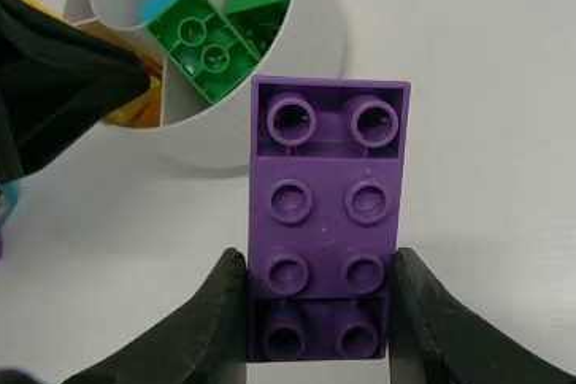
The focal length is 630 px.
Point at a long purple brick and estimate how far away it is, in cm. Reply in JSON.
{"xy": [327, 189], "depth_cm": 13.2}
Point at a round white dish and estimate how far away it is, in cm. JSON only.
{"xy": [319, 23], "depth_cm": 32.9}
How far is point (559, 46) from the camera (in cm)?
34.3
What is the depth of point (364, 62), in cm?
38.4
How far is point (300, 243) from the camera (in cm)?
13.4
